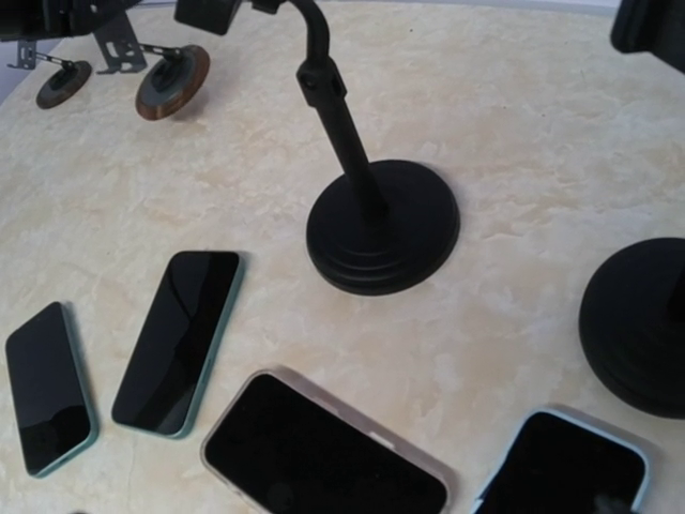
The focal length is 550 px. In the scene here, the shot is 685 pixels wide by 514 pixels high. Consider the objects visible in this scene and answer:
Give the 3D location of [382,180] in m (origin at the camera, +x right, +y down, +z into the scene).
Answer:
(0.034, -0.057, 0.403)

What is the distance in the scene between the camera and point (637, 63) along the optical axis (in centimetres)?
41.0

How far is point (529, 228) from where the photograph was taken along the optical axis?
0.36 metres

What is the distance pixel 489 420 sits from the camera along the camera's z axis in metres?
0.30

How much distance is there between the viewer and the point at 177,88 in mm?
509

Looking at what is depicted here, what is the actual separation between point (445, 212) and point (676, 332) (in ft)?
0.55

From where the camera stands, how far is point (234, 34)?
0.63 meters

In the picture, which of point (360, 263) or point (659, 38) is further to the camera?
point (360, 263)

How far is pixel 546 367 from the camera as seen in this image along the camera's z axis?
1.002 ft

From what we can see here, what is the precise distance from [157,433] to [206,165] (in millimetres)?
256

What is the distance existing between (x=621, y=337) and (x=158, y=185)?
41.6cm

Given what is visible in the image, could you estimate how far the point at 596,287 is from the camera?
0.31m

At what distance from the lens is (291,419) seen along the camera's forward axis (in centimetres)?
32.6

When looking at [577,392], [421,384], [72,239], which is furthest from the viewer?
[72,239]

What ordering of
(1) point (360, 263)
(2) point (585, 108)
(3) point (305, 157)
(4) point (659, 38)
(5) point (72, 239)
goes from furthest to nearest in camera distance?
(5) point (72, 239) > (3) point (305, 157) > (2) point (585, 108) > (1) point (360, 263) > (4) point (659, 38)

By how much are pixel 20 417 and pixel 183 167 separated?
268 mm

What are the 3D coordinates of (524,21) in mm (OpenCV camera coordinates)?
(178, -224, 480)

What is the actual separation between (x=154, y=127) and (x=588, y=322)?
471 millimetres

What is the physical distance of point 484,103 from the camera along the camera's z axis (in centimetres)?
43.7

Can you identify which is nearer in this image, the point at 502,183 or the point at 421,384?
the point at 421,384

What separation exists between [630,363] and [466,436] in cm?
10.1

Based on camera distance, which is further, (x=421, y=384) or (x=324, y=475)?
(x=421, y=384)

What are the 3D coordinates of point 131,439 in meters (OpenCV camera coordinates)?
(-0.147, 0.130, 0.364)
